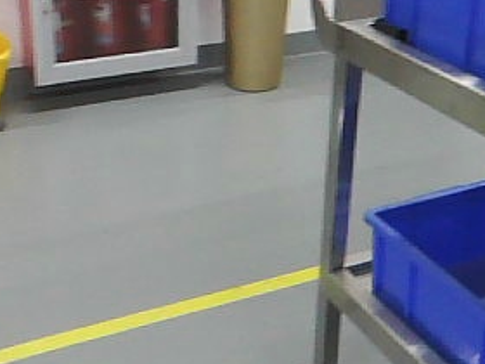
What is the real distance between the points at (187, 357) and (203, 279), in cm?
35.5
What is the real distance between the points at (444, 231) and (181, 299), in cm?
84.1
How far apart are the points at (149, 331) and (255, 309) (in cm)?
32.1
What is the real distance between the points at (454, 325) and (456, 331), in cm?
1.5
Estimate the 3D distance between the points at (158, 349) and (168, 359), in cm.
4.7
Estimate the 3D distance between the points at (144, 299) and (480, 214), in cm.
96.1
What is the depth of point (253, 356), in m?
2.064
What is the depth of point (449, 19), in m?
1.294
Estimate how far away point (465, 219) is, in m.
1.678
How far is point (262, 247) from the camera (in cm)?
249.1
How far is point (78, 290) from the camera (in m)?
2.280
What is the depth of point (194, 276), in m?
2.347
